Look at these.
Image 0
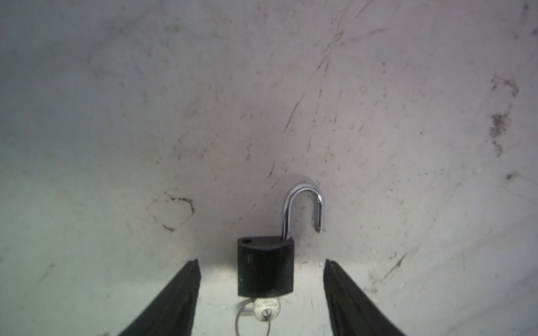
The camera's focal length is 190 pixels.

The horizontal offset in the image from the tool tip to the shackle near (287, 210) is 0.015 meters right.
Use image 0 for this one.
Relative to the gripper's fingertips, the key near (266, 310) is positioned 0.003 meters right, 0.039 meters down and 0.006 meters forward.
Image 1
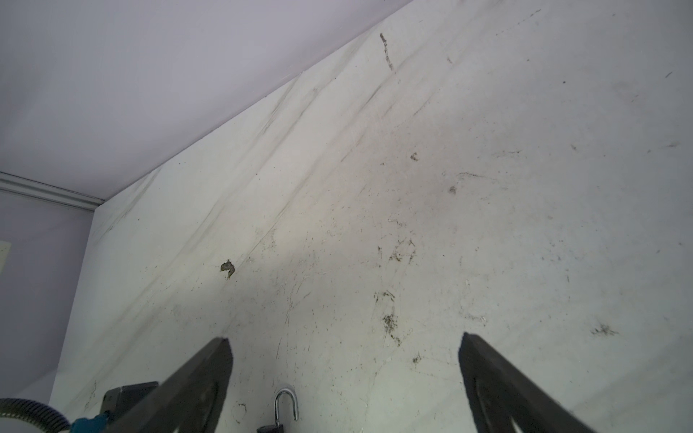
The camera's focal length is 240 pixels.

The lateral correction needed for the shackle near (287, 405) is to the left.
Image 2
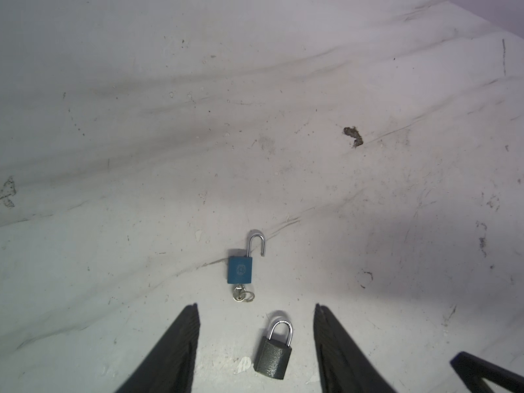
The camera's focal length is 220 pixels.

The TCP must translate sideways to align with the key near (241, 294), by 0.016 meters left.
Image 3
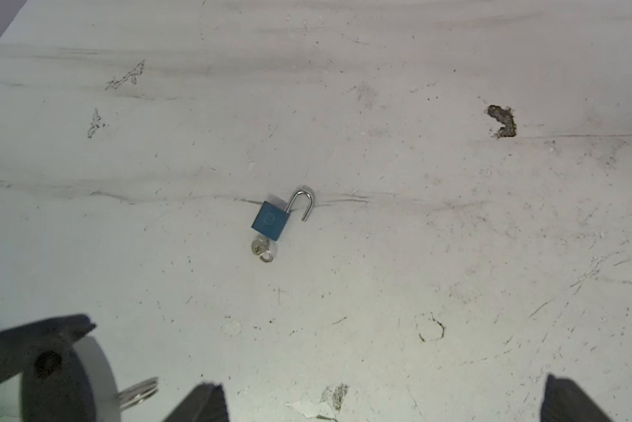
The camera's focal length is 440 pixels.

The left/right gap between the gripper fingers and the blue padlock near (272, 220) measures 0.086 meters left.
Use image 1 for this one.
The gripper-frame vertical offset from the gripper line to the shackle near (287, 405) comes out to 0.210 meters down.
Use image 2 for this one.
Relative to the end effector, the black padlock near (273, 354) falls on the right.
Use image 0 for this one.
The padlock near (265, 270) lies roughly 0.002 meters from the fingertips.
